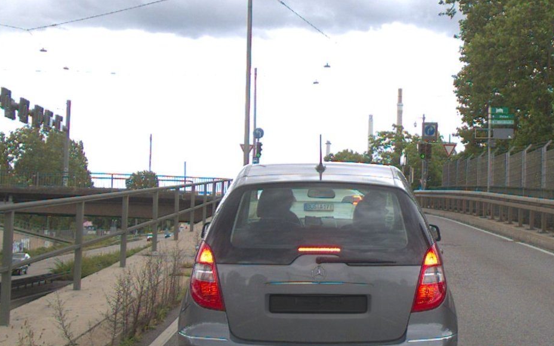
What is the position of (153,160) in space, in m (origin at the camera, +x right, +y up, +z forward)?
(-7.11, 0.67, 56.61)

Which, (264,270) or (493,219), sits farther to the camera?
(493,219)

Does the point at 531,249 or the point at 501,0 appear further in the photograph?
the point at 501,0

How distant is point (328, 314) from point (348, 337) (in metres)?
0.18

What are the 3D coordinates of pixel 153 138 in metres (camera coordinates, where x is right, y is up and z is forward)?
(-7.13, 1.92, 56.69)

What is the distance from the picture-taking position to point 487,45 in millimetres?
39731

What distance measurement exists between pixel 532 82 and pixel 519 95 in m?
1.17

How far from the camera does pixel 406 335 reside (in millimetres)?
5660

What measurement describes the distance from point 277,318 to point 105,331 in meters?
3.18

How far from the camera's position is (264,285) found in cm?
575

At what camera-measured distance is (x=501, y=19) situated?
37342 millimetres

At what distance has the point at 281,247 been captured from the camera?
6.20 meters

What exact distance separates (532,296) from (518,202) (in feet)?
47.3

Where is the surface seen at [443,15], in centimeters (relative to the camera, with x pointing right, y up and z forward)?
(766, 693, 4384)

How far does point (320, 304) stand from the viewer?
19.0 ft

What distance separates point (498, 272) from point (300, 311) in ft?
31.9

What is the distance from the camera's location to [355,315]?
224 inches

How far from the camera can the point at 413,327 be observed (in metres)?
5.63

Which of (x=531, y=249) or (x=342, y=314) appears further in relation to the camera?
(x=531, y=249)

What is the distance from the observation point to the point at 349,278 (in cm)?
568

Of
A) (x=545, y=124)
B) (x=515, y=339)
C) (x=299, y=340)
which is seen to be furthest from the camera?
(x=545, y=124)

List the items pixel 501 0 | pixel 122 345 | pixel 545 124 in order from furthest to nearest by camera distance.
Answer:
pixel 501 0 > pixel 545 124 > pixel 122 345

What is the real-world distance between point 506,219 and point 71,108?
57.4 meters
